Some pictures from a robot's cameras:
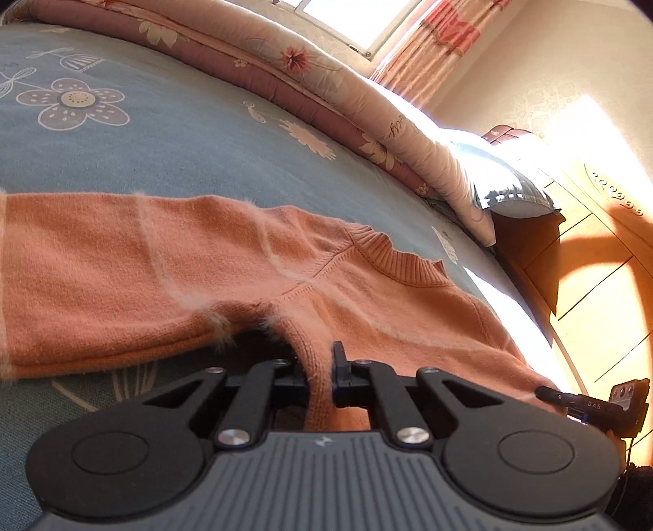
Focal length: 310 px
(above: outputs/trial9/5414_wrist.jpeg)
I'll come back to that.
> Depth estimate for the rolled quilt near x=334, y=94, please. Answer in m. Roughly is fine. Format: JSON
{"estimate_m": 0.69}
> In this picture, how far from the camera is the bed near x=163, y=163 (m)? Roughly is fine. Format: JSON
{"estimate_m": 0.26}
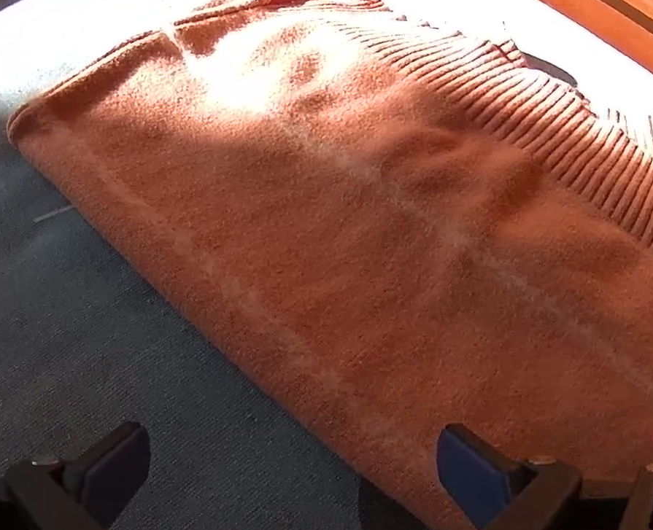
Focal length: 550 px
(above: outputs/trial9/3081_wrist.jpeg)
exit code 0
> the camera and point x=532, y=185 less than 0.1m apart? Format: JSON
{"estimate": false}
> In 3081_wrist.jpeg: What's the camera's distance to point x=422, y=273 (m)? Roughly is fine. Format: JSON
{"estimate_m": 0.23}
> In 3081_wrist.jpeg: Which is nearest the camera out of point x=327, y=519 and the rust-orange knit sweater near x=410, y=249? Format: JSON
{"estimate": "point x=327, y=519"}
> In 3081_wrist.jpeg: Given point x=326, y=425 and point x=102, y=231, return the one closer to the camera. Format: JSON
{"estimate": "point x=326, y=425"}
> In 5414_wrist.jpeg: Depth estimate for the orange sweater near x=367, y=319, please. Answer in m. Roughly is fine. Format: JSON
{"estimate_m": 0.28}
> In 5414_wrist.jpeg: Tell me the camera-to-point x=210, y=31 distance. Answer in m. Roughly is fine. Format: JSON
{"estimate_m": 0.55}
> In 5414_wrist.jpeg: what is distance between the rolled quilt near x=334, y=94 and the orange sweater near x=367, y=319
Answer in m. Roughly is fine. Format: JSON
{"estimate_m": 0.66}
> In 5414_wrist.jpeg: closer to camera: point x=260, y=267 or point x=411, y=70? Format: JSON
{"estimate": "point x=260, y=267"}
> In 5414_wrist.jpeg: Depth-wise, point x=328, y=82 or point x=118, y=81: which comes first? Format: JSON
{"estimate": "point x=118, y=81"}
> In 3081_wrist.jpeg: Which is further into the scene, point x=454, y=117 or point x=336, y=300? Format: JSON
{"estimate": "point x=454, y=117"}
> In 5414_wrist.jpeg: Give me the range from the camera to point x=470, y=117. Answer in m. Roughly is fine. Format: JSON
{"estimate_m": 1.76}
